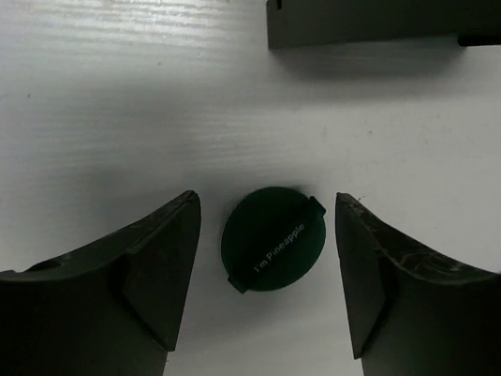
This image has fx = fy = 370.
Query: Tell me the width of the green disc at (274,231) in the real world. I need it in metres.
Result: 0.050
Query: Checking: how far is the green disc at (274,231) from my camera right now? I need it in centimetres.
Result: 16.8
